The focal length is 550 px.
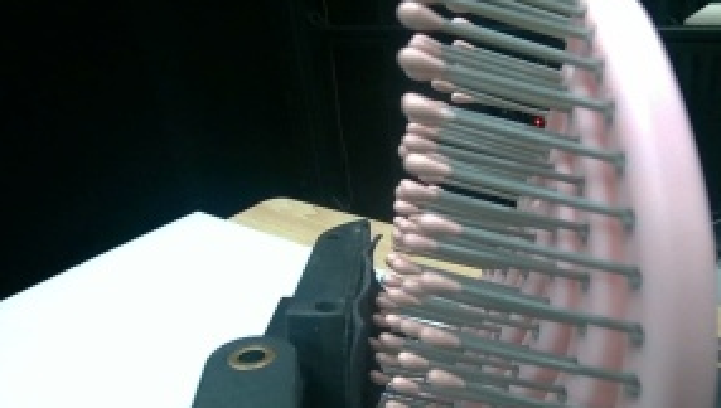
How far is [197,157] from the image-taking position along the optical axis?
53.58 inches

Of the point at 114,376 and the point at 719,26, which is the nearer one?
the point at 114,376

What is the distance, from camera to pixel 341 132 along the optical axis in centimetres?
149.3

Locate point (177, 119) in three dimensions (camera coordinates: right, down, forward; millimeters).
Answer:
(-413, -191, 1304)

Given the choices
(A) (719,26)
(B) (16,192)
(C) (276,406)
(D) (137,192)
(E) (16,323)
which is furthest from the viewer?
(D) (137,192)

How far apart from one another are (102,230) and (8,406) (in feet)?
3.12

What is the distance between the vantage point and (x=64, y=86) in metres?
1.11

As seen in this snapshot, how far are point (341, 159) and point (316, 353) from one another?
4.737 ft

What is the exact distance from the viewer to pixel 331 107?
145.3 cm

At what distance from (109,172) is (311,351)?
125.1cm

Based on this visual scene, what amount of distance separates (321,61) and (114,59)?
46.3cm

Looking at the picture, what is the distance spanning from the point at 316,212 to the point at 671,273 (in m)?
0.55

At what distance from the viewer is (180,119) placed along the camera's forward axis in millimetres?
1307

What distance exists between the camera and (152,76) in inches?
48.90

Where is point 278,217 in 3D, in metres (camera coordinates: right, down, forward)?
(-0.086, 0.016, 0.596)

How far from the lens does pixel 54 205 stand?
1.14 metres

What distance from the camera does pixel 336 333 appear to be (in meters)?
0.08

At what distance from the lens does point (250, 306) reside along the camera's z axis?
0.41 meters

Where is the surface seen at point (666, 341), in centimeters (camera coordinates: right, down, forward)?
(3.2, 1.4, 5.3)

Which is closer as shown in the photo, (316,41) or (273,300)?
(273,300)

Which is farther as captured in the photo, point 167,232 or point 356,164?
point 356,164

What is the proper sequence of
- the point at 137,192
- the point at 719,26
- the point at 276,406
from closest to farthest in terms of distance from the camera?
the point at 276,406 < the point at 719,26 < the point at 137,192

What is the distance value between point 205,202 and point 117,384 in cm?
108.4
